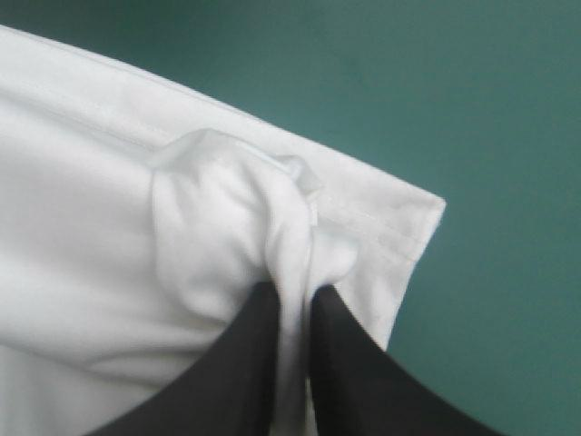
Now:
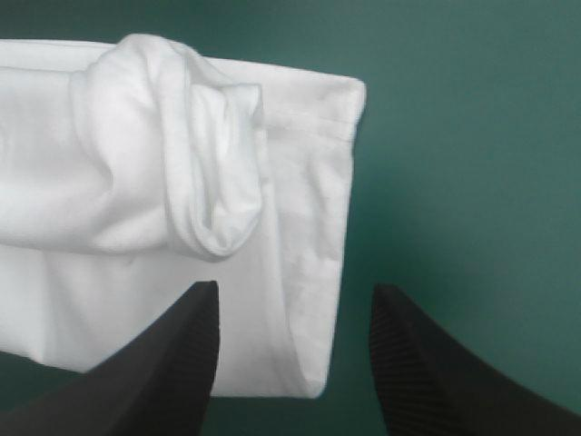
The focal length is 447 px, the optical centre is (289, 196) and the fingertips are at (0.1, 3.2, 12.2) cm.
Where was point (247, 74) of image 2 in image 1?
[320, 159]
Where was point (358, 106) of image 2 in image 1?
[433, 227]
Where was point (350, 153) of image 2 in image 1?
[411, 273]
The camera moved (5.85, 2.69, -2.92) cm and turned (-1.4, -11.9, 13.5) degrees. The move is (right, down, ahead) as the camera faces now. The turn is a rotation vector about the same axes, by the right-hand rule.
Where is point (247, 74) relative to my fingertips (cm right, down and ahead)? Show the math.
Same point in image 1: (320, 159)
Lens distortion: small
Without the rotation = (320, 159) rotated by (1.4, 11.9, -13.5) degrees = (404, 129)
Shift in x = 404 - 247 = 157 px
Pixels from centre = 404 - 289 = 115 px
Depth = (focal length · move right - pixels from centre · move ahead) / shift = (447 · 5.85 - 115 · (-2.92)) / 157 = (2614.95 - (-335.8)) / 157 = 2950.75 / 157 = 18.8 cm
Right of the camera = (x - centre x) · depth / focal length = (247 - 289) · 18.8 / 447 = -1.8 cm
Down from the camera = (y - centre y) · depth / focal length = (74 - 196) · 18.8 / 447 = -5.1 cm
From the fingertips = (right, down, depth) - fingertips = (-1.8, -5.1, 18.8) - (0.1, 3.2, 12.2) = (-1.9, -8.3, 6.6) cm
Between the fingers? no
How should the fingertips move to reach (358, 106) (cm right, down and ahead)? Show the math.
Same point in image 1: (433, 227)
Lens distortion: small
Without the rotation = (433, 227) rotated by (1.4, 11.9, -13.5) degrees = (546, 169)
Shift in x = 546 - 358 = 188 px
Pixels from centre = 546 - 289 = 257 px
Depth = (focal length · move right - pixels from centre · move ahead) / shift = (447 · 5.85 - 257 · (-2.92)) / 188 = (2614.95 - (-750.44)) / 188 = 3365.39 / 188 = 17.9 cm
Right of the camera = (x - centre x) · depth / focal length = (358 - 289) · 17.9 / 447 = 2.8 cm
Down from the camera = (y - centre y) · depth / focal length = (106 - 196) · 17.9 / 447 = -3.6 cm
From the fingertips = (right, down, depth) - fingertips = (2.8, -3.6, 17.9) - (0.1, 3.2, 12.2) = (2.7, -6.8, 5.7) cm
Between the fingers? no
